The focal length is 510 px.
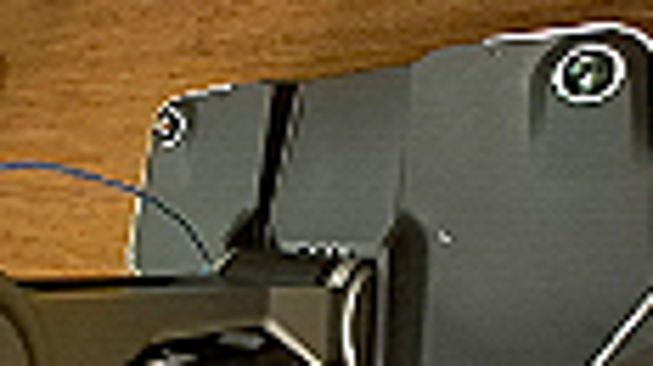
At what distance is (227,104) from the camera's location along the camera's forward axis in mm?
715

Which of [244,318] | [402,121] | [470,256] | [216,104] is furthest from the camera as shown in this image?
[216,104]

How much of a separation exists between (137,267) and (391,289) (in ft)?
1.311

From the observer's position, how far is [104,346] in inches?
9.89

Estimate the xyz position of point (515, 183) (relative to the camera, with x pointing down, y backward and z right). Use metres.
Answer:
(0.000, -0.500, 0.181)

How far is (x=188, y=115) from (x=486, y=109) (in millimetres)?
426

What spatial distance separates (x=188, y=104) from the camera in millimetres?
747

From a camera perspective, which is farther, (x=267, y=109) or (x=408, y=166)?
(x=267, y=109)

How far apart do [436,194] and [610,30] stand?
0.702 feet

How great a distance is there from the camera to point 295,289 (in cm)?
43.5

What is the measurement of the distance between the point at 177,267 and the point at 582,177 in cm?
49.7

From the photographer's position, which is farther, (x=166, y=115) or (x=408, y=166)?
(x=166, y=115)

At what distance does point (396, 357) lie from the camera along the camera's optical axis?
492 millimetres

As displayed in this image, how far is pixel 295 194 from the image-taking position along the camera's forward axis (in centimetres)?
66.3

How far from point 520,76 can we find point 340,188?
23.6cm

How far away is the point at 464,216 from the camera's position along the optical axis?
0.511 m

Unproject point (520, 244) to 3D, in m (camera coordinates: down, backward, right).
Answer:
(0.058, -0.483, 0.181)

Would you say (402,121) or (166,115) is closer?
(402,121)

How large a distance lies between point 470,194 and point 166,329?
0.332 metres

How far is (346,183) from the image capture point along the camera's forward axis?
63.1cm

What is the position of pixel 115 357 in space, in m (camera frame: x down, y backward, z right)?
(0.092, -0.258, -0.111)

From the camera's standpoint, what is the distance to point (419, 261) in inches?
20.31

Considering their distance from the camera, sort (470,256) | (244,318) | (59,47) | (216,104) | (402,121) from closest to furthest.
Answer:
(244,318)
(470,256)
(402,121)
(216,104)
(59,47)
